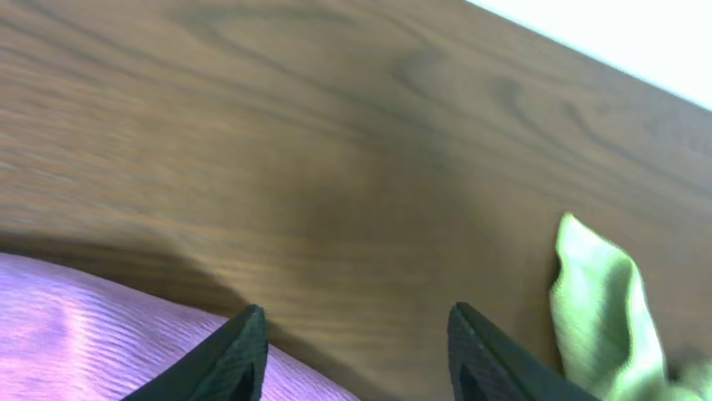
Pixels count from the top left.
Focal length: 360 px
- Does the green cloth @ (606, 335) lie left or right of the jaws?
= right
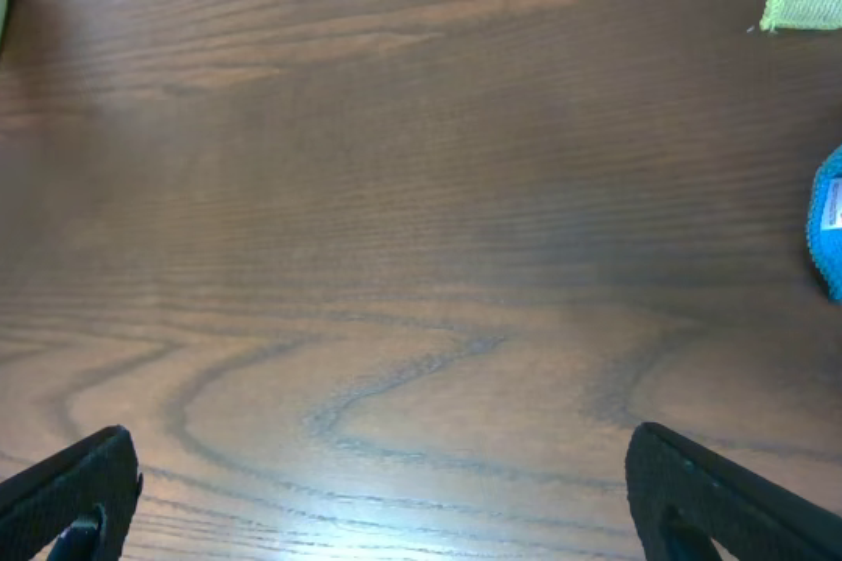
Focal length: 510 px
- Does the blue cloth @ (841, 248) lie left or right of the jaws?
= right
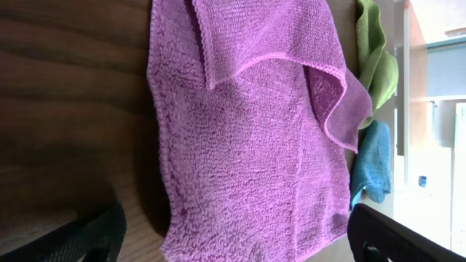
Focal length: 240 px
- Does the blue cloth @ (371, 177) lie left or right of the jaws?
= right
